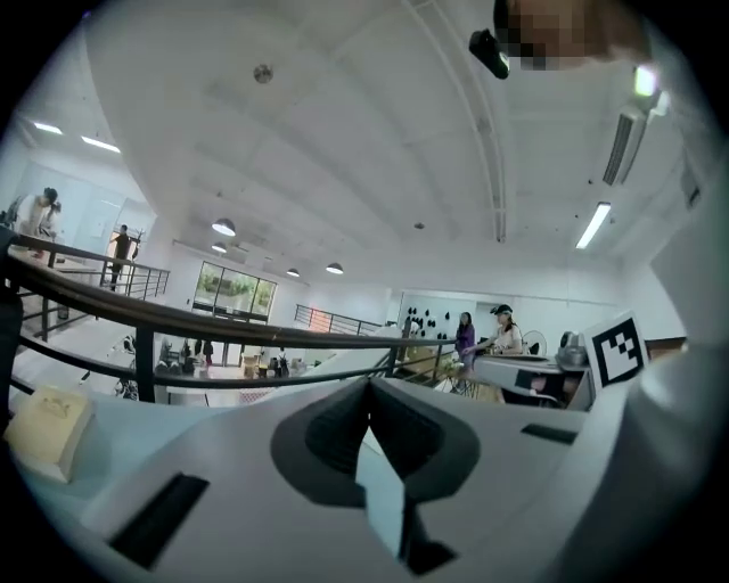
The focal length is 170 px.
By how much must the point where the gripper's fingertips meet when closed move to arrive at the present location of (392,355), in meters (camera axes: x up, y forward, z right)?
(-0.458, 1.211, 0.207)

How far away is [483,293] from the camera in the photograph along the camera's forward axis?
11.410 ft

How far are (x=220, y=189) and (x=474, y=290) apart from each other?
7141mm

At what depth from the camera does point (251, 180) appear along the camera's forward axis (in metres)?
3.282

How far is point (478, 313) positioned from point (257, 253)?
8.322m

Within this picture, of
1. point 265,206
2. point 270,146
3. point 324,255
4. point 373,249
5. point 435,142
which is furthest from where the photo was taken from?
point 324,255

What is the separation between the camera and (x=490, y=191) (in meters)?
2.225

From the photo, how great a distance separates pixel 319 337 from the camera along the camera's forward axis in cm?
76.1

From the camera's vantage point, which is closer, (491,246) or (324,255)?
(491,246)

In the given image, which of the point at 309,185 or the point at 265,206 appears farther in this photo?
the point at 265,206

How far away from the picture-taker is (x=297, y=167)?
2972 millimetres

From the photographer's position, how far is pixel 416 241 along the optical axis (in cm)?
488.5

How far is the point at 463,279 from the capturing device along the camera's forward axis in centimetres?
385.5

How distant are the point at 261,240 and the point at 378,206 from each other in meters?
4.992

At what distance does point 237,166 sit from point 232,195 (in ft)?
4.217

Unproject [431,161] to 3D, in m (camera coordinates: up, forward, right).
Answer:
(2.156, 2.318, 1.074)

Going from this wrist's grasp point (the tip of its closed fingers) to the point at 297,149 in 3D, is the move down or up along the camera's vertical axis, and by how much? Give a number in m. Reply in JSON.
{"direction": "up", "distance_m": 2.697}

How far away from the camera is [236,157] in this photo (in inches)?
100.77

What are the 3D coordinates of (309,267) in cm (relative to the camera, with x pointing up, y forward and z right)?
(120.4, 791.1, -268.1)

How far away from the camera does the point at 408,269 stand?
4.904m

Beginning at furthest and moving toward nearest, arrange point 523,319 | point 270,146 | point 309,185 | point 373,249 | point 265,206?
point 373,249
point 265,206
point 309,185
point 523,319
point 270,146

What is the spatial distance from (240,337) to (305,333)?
27.3 cm

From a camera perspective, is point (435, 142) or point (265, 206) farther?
point (265, 206)

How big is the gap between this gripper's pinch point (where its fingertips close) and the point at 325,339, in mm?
720

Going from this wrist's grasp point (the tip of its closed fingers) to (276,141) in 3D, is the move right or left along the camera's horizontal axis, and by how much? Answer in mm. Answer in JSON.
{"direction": "left", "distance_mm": 1632}

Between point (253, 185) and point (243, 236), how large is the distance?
9.351ft

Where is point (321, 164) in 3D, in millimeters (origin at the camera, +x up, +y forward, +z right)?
(2514, 2868, -859)
